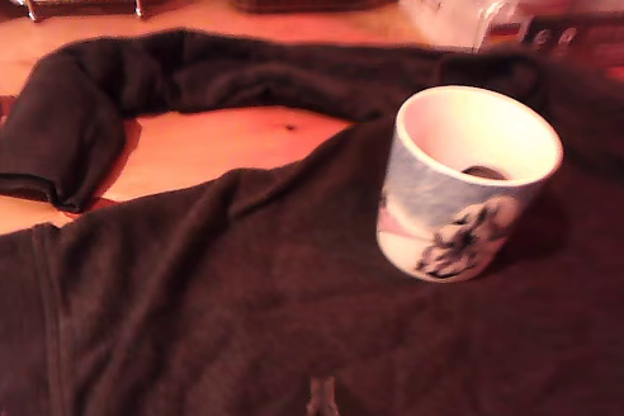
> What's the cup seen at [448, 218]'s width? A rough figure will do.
0.08 m
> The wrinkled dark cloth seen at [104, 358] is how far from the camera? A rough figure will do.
0.27 m
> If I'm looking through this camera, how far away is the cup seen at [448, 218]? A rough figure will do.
0.29 m
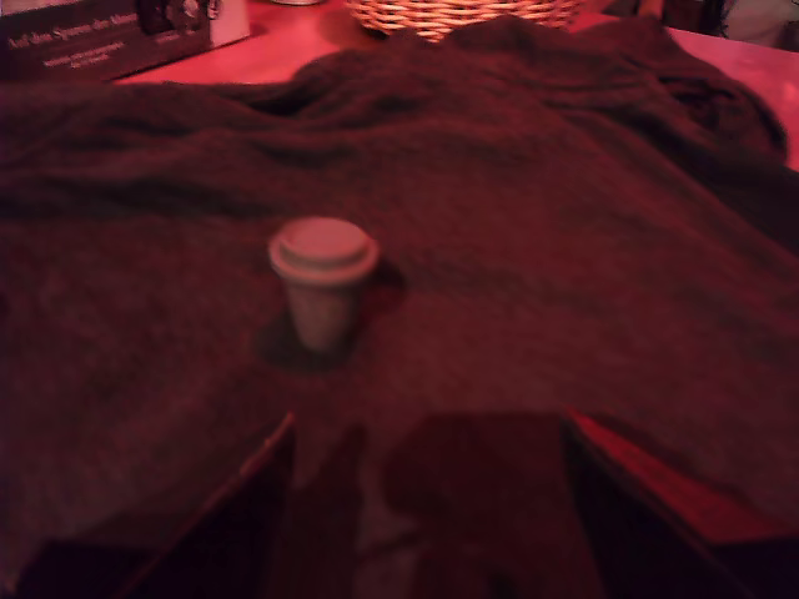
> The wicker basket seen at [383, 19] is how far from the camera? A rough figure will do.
0.48 m
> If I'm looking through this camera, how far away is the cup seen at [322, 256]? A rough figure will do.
0.18 m
